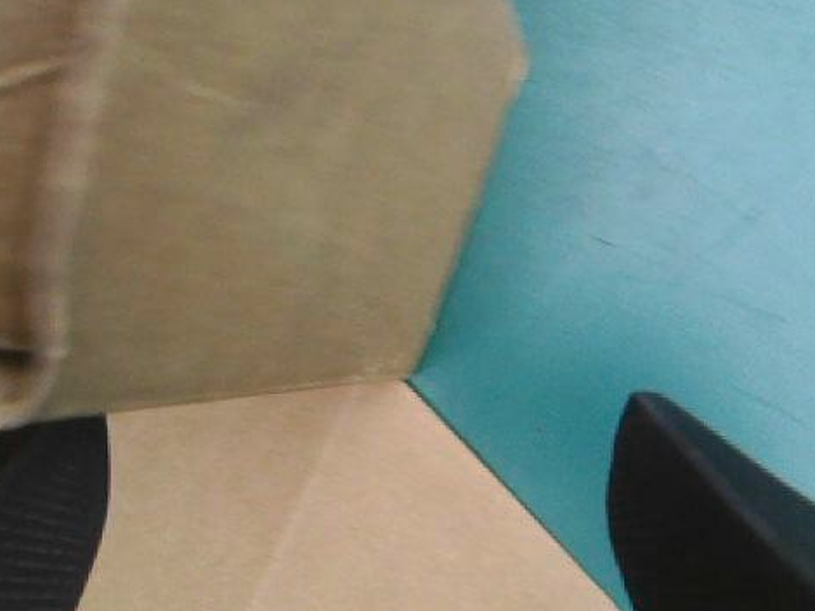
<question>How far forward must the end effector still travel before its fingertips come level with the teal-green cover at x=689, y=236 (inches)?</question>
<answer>Approx. 4.5 inches</answer>
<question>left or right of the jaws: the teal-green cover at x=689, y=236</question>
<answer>Right</answer>
